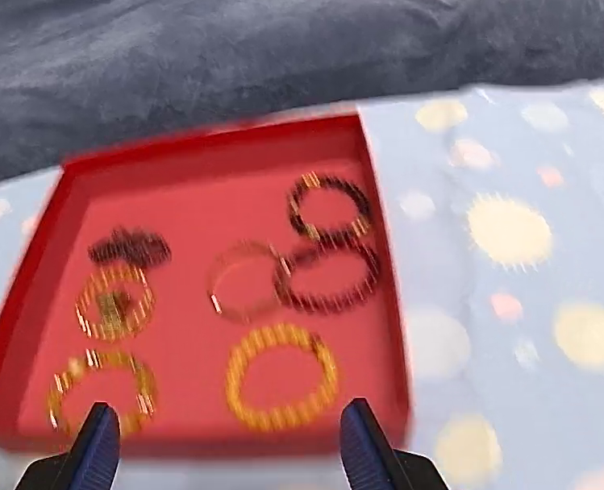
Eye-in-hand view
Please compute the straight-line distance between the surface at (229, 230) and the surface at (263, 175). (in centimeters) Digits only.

6.2

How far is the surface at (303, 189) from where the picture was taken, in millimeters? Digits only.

377

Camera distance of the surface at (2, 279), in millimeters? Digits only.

368

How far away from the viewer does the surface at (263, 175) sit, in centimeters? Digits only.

39.8

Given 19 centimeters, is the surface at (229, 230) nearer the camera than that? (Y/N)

N.

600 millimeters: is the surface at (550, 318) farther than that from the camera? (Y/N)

N.

